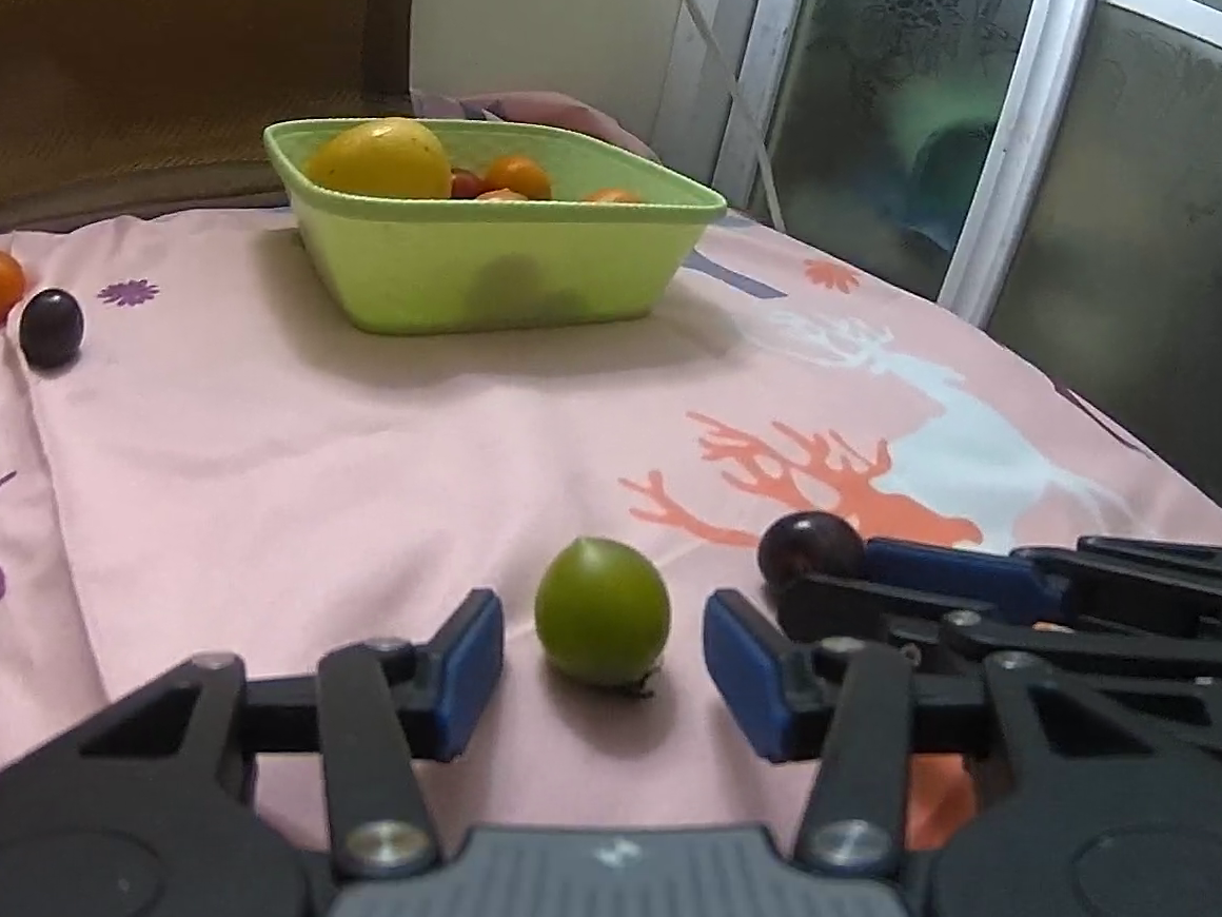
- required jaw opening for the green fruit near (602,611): 2.7 cm.
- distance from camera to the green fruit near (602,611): 14.3 cm.
